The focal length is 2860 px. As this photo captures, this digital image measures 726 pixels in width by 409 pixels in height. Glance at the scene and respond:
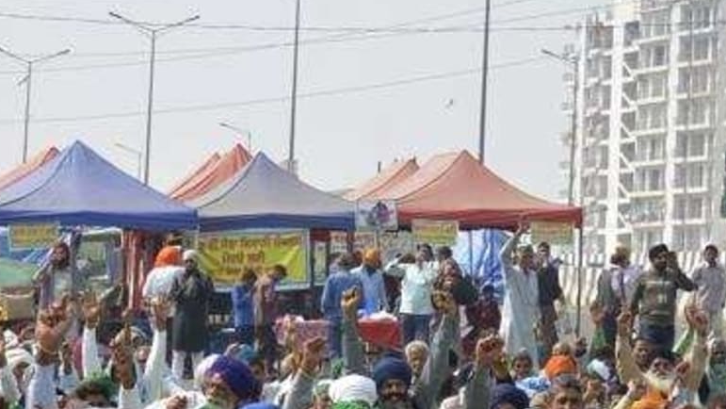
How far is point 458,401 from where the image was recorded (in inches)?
485

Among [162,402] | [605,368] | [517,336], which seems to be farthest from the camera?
[517,336]

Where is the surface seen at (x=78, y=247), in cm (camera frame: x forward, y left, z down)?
(3236, 323, 49)

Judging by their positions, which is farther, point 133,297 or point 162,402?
point 133,297

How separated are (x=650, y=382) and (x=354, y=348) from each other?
9.61 feet

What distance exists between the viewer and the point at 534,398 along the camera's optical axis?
43.2 feet

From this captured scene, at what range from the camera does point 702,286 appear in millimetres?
25025

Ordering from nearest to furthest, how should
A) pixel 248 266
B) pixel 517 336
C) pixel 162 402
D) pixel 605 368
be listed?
pixel 162 402 → pixel 605 368 → pixel 517 336 → pixel 248 266

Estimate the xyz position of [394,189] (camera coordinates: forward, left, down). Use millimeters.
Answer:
(38057, -414, -194)

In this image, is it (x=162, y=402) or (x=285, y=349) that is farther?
(x=285, y=349)

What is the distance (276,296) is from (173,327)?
3741mm

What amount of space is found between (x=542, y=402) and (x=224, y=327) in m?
17.9

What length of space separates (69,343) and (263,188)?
48.0 feet

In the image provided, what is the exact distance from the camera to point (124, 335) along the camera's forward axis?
13.1 m

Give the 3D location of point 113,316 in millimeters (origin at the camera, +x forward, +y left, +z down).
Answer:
(30614, 2679, 1198)

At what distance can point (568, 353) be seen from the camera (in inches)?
712

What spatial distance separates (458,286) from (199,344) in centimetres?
255

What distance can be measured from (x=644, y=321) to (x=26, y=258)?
12.1 meters

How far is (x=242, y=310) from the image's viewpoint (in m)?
29.2

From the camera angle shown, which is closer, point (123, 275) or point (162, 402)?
point (162, 402)

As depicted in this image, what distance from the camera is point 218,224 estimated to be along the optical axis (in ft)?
103

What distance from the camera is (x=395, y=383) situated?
39.7 feet

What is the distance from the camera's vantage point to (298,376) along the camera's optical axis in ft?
37.8
